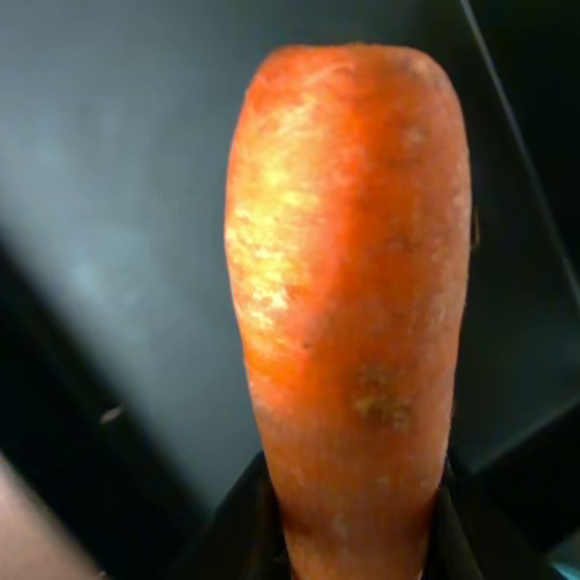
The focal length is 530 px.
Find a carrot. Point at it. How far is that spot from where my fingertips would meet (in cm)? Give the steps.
Where the fingertips would meet: pixel (354, 475), depth ~ 9.5 cm
Carrot: pixel (347, 227), depth ~ 5.7 cm
Ahead = object depth - fingertip depth = 5.7 - 9.5 = -3.8 cm
Right of the fingertips ~ 0.0 cm
Down from the fingertips ~ -4.0 cm
Total distance = sqrt(ahead**2 + right**2 + down**2) = sqrt((-3.8)**2 + 0.0**2 + (-4.0)**2) = 5.5 cm
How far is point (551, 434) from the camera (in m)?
0.21
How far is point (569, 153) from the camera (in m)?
0.17
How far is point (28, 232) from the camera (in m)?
0.15
